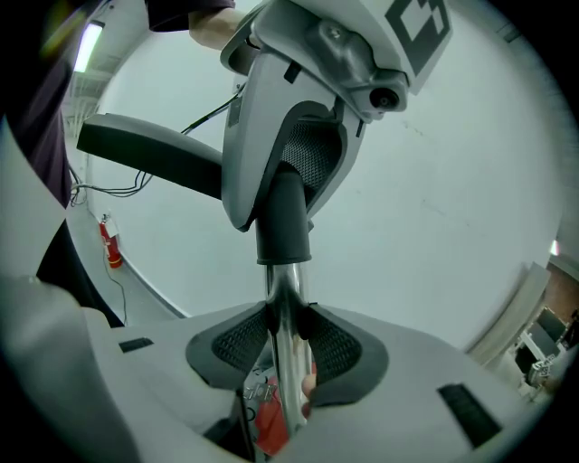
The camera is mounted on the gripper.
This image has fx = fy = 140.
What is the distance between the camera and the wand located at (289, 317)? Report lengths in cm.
Looks like 7.5 centimetres.
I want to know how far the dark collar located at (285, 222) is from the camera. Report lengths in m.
About 0.105 metres.
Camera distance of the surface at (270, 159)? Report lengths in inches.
Maybe 3.3 inches.
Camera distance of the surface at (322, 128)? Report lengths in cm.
11.1 centimetres, roughly.
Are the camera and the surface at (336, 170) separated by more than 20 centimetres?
no
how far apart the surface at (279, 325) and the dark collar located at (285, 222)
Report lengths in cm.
It comes to 7.2 centimetres.
